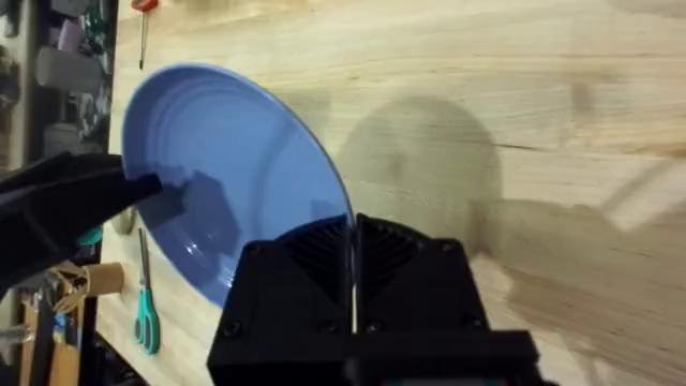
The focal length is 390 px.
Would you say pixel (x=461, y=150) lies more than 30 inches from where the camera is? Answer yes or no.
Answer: no
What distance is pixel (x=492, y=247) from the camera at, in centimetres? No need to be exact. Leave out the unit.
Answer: 31
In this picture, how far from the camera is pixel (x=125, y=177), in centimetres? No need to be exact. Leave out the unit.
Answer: 24
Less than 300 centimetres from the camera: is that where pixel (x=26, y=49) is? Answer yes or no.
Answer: yes
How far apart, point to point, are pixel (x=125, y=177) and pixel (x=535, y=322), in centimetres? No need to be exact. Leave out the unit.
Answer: 30
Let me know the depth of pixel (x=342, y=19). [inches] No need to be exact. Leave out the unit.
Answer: 16
